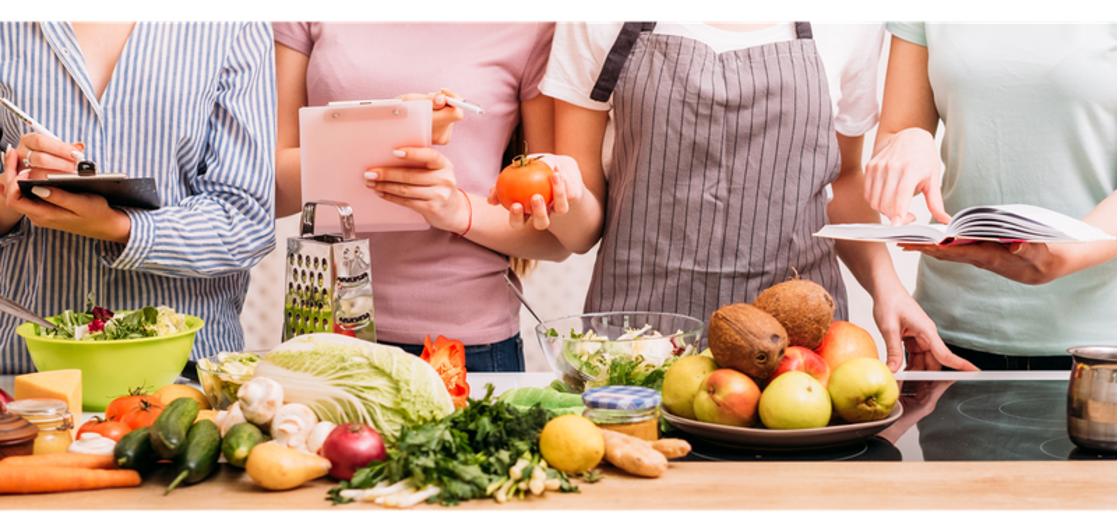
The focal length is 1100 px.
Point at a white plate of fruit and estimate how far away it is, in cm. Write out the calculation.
Position in the image: (783, 377)
Edges: (663, 380), (890, 372)
Span in the image = √((890 − 663)² + (380 − 372)²) = 227 px
Physical span ≈ 28.6 cm
Depth = focal length × physical span ÷ span in the image = 1100 × 28.6 ÷ 227 = 138.6 cm
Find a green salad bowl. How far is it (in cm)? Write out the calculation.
Position in the image: (113, 361)
Edges: (32, 361), (189, 358)
Span in the image = √((189 − 32)² + (361 − 358)²) = 157 px
Physical span ≈ 22.5 cm
Depth = focal length × physical span ÷ span in the image = 1100 × 22.5 ÷ 157 = 157.6 cm
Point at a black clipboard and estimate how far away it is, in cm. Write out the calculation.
Position in the image: (104, 189)
Edges: (20, 182), (158, 194)
Span in the image = √((158 − 20)² + (194 − 182)²) = 139 px
Physical span ≈ 20.8 cm
Depth = focal length × physical span ÷ span in the image = 1100 × 20.8 ÷ 139 = 164.6 cm
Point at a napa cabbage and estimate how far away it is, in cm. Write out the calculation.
Position in the image: (358, 382)
Edges: (264, 359), (453, 405)
Span in the image = √((453 − 264)² + (405 − 359)²) = 195 px
Physical span ≈ 23.9 cm
Depth = focal length × physical span ÷ span in the image = 1100 × 23.9 ÷ 195 = 134.8 cm
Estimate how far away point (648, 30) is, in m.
1.987
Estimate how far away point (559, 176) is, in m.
1.756
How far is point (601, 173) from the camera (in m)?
2.113
